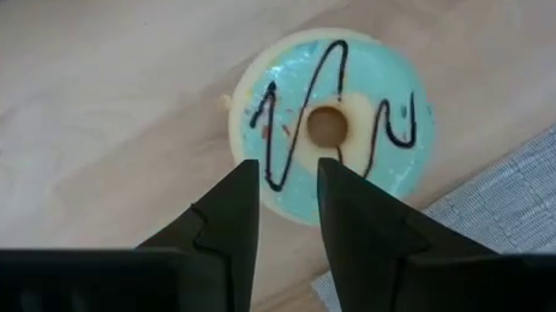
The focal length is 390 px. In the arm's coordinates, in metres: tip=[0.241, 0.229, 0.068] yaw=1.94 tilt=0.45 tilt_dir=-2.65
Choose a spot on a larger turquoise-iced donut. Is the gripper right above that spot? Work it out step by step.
Larger turquoise-iced donut: at (336, 119)
Where the gripper would land: (289, 171)
Gap right in the picture ≈ 0.021 m
Gap up in the picture ≈ 0.021 m
Picture right, in the arm's axes = (cos(yaw), sin(yaw)) = (cos(1.94), sin(1.94)) = (-0.361, 0.933)
Picture up, in the arm's axes = (-sin(yaw), cos(yaw)) = (-0.933, -0.361)
Move = gap right × picture right + gap up × picture up = 0.021 × (-0.361, 0.933) + 0.021 × (-0.933, -0.361) = (-0.027, 0.012) m
Goal = tip + move = (0.241, 0.229) + (-0.027, 0.012) = (0.214, 0.241) m
Length of the move = √((-0.027)² + 0.012²) = 0.030 m
Lined up (within 0.02 m)? 0.030 ≥ 0.02, so no
